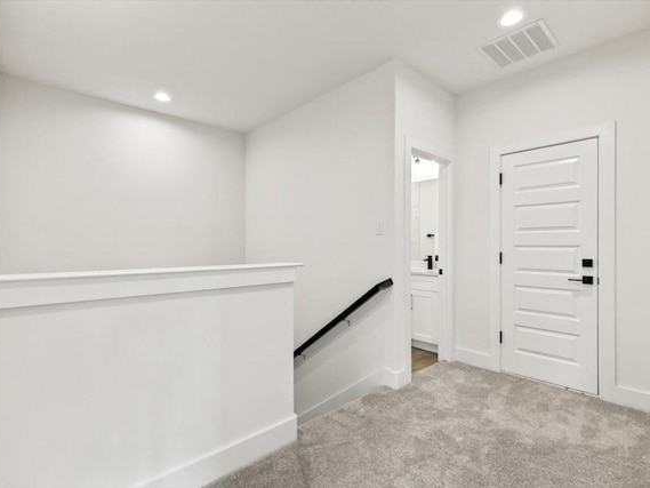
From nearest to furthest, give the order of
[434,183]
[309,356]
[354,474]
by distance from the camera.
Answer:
[354,474] → [309,356] → [434,183]

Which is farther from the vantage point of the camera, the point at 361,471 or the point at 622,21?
the point at 622,21

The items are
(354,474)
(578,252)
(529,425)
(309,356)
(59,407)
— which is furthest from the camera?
(309,356)

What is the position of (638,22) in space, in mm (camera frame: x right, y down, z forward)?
(2132, -1509, 2369)

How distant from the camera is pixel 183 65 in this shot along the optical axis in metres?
3.09

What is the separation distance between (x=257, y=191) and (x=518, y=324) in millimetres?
3327

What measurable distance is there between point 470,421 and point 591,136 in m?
2.28

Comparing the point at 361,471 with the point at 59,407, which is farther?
the point at 361,471

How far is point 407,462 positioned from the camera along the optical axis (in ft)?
6.13

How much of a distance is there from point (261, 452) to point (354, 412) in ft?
2.49

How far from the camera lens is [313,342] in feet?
11.4

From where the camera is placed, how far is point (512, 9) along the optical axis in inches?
89.4

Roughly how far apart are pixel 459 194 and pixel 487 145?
1.66 feet

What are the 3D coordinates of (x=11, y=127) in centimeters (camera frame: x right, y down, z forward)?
(-287, -107, 328)

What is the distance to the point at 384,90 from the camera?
2954 mm

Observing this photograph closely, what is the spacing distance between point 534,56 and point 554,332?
2.23m

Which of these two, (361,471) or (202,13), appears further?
(202,13)

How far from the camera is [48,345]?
132 centimetres

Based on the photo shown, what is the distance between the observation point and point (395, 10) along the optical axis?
91.3 inches

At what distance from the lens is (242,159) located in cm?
490

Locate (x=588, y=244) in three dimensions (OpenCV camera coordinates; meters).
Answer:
(2.03, 0.00, 2.69)

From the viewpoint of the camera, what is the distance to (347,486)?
5.53 ft

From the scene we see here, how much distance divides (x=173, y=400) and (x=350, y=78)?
2923 millimetres
